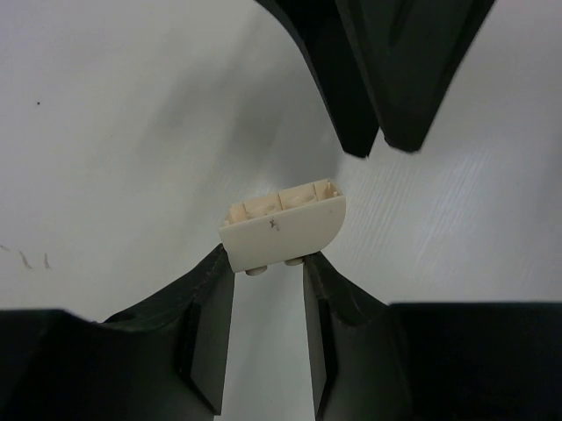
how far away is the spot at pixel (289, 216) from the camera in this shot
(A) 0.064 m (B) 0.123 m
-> (B)
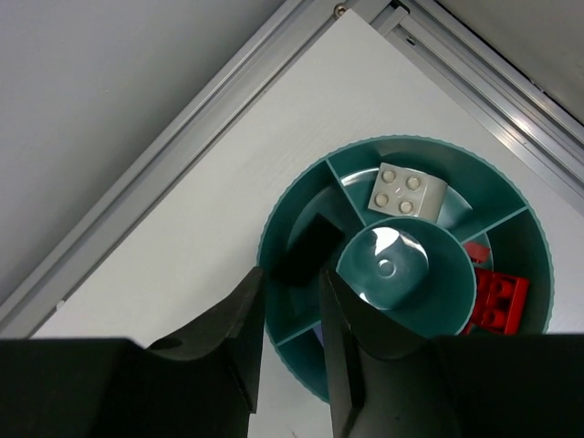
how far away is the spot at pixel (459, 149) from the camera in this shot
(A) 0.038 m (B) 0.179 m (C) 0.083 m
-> (B)
